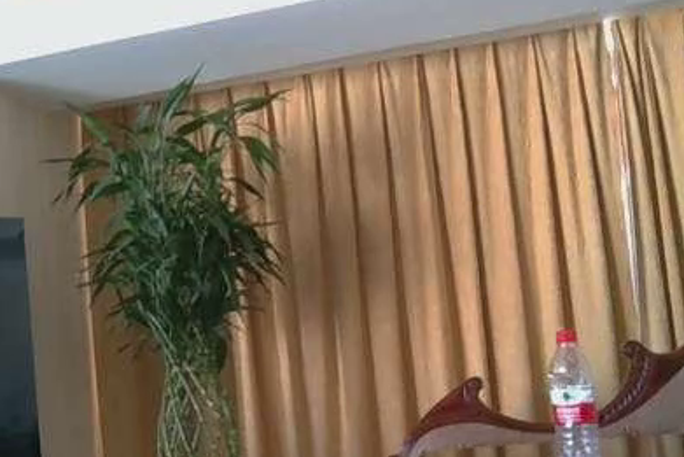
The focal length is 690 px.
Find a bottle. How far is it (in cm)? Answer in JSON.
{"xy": [571, 375], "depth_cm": 105.2}
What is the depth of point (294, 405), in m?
3.113
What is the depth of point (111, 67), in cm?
276.3
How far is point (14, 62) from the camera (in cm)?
262.2
